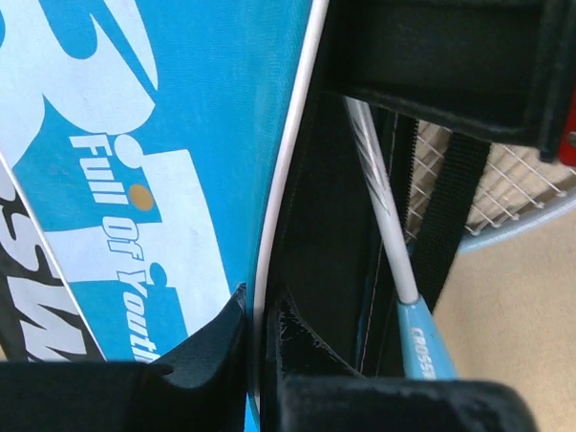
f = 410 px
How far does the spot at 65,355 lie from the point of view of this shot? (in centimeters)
24.4
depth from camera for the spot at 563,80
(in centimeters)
5.9
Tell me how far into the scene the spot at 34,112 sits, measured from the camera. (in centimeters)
16.7
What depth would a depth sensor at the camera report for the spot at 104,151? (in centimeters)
16.6
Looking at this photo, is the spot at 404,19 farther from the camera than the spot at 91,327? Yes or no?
no
